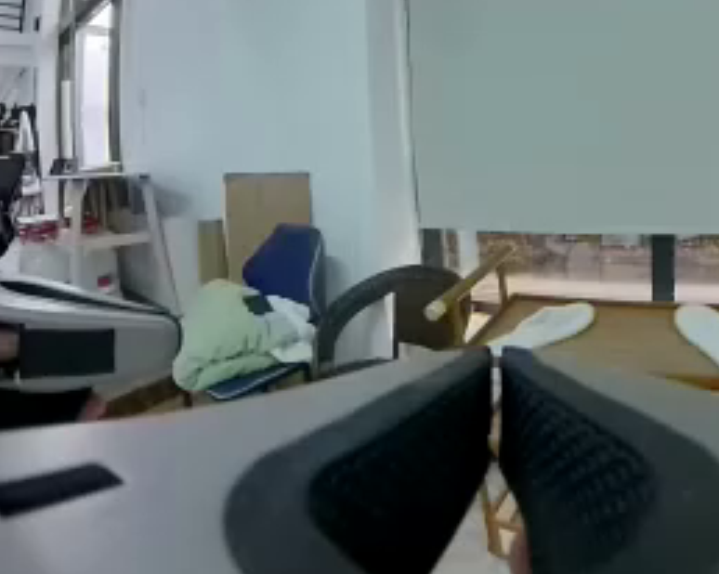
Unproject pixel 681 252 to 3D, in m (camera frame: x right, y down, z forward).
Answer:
(1.099, -0.054, 1.202)

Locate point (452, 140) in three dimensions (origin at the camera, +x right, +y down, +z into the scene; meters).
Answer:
(0.323, -0.519, 1.435)

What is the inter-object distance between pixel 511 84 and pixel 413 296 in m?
0.797

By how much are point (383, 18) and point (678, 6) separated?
105.2cm

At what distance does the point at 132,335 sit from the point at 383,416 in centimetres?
15.7

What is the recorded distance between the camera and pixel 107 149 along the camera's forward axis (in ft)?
13.110

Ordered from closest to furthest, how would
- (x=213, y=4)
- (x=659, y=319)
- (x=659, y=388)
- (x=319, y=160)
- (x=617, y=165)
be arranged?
(x=659, y=388) → (x=659, y=319) → (x=617, y=165) → (x=319, y=160) → (x=213, y=4)

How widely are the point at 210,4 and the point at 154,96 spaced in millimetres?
818

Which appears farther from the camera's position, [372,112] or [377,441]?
[372,112]

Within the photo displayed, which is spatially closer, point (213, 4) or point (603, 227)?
point (603, 227)

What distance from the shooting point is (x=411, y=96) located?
1494mm

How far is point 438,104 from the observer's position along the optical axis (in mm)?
1425

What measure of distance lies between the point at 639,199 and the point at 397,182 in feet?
2.896

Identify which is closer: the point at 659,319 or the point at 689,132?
the point at 659,319

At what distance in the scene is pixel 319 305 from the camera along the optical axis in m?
1.504

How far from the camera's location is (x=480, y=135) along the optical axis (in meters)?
1.356

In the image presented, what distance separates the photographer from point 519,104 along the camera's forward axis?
4.013 ft

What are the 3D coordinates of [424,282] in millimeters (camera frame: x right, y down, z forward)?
(212, -9, 1418)

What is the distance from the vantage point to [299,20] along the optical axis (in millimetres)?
1524

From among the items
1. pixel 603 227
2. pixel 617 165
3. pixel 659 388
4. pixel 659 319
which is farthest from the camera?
pixel 603 227

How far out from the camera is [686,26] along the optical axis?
789mm

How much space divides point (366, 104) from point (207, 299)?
90.3 centimetres

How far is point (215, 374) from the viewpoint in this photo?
1389 mm
